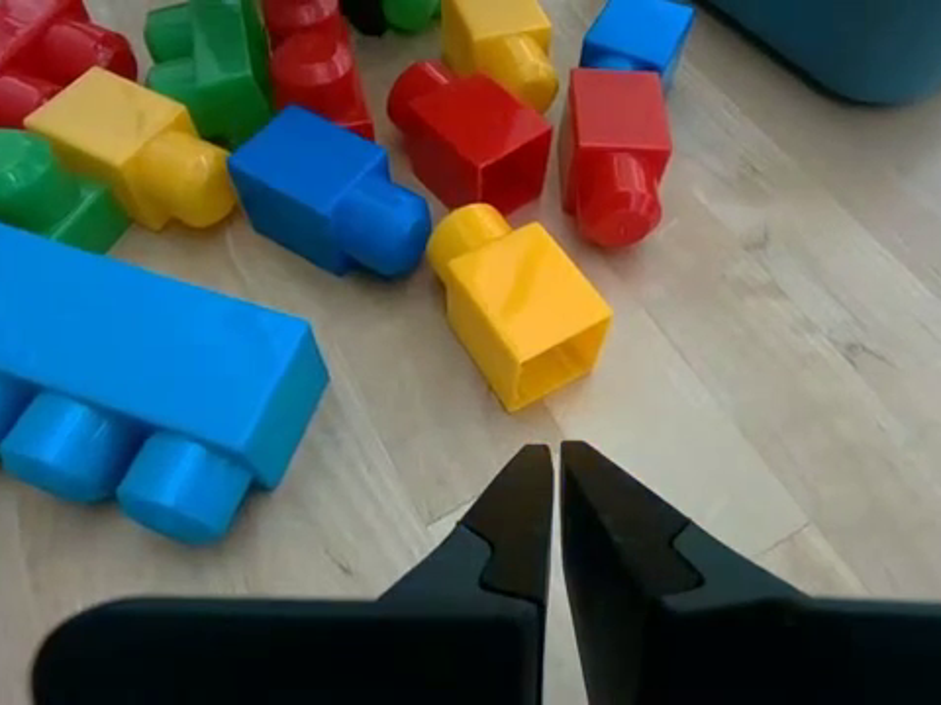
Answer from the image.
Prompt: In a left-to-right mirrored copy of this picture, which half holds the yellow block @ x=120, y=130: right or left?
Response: right

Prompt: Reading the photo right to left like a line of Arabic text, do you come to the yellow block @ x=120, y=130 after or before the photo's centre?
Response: after

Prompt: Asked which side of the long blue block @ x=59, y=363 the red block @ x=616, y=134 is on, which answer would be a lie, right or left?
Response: left

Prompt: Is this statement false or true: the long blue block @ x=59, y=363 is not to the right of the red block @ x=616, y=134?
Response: true

